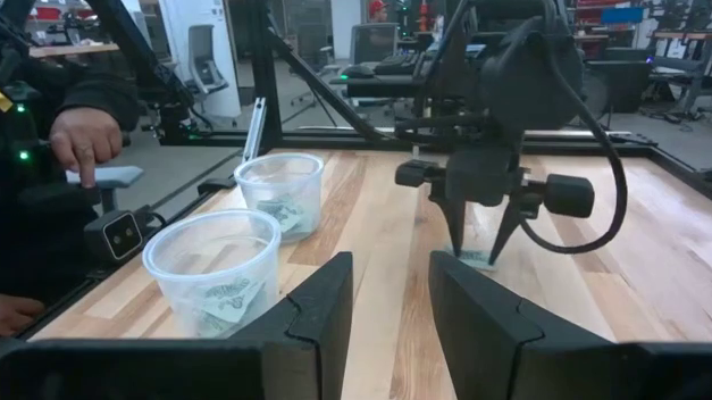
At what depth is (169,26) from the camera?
11.522 ft

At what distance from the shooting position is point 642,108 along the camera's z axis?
12.676 ft

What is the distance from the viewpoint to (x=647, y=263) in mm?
384

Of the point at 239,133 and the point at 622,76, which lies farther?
the point at 622,76

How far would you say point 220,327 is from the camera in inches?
11.31

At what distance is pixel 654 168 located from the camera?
0.620 metres

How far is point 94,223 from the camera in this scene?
40.1 cm

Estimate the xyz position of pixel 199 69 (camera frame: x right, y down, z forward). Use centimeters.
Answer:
(-149.5, -124.1, 350.0)

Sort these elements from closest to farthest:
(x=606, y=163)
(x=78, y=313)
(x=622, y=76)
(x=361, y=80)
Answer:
(x=78, y=313), (x=606, y=163), (x=361, y=80), (x=622, y=76)

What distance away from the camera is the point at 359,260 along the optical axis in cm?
40.9

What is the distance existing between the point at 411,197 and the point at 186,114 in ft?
1.914

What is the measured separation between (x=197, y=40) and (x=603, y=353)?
13.138 feet

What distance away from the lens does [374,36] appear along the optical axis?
2655 millimetres

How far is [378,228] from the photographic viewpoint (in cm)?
47.3

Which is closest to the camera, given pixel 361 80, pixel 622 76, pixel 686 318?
pixel 686 318

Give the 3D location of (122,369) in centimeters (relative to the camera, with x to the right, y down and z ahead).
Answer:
(-2.2, 1.6, 3.5)

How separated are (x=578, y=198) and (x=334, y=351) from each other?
323mm

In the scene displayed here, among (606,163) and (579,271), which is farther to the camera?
(606,163)

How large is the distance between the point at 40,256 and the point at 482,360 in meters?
0.542

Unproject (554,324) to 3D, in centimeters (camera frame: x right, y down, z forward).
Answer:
(3.4, 2.1, 6.2)

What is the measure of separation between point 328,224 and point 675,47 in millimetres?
4624

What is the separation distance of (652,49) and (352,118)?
4274mm

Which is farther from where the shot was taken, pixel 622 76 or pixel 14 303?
pixel 622 76
